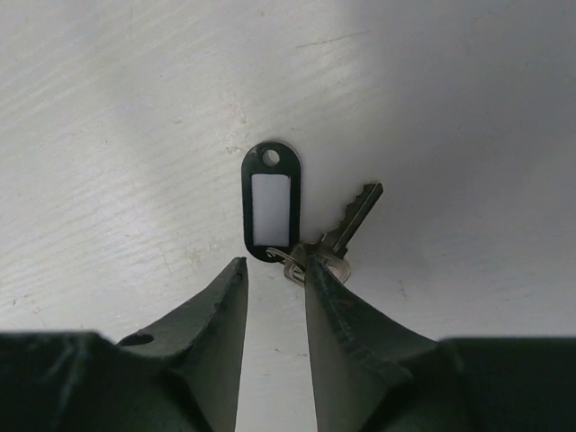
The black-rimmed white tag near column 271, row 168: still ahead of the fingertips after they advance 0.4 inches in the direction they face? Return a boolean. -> true
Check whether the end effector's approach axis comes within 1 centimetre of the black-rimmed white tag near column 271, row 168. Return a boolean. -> false
